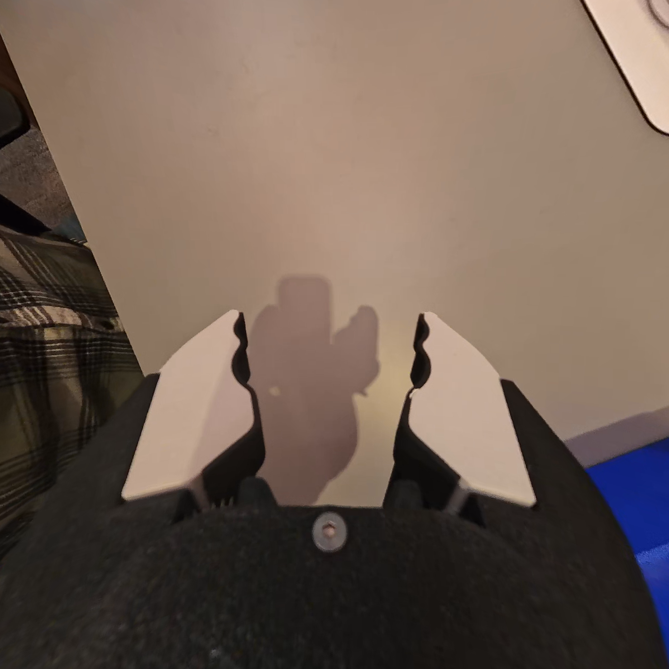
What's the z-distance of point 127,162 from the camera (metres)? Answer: 0.293 metres.
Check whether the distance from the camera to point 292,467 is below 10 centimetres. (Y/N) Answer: N
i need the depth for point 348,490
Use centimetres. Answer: Looks like 26.7 centimetres.
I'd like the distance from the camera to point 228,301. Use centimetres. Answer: I'd estimate 28.1 centimetres.
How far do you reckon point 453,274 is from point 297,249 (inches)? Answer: ~5.8 inches
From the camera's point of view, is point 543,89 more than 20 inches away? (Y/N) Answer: N
